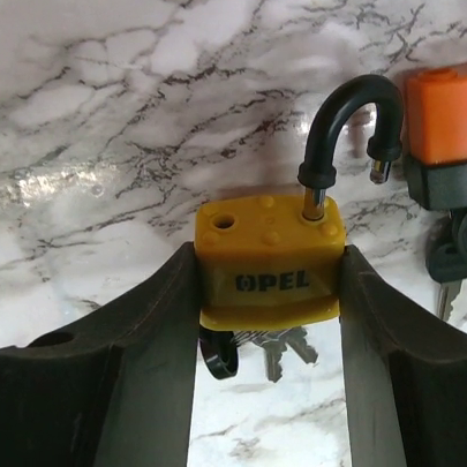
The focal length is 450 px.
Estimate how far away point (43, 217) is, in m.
0.15
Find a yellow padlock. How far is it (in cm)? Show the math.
Pixel: (270, 262)
Endpoints: (198, 262), (339, 262)
Size in pixels = 339 − 198 = 141 px
Real size ≈ 4.1 cm
Depth = focal length × real size / size in pixels = 450 × 4.1 / 141 = 13.1 cm
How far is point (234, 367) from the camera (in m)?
0.17
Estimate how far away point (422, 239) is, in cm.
17.8
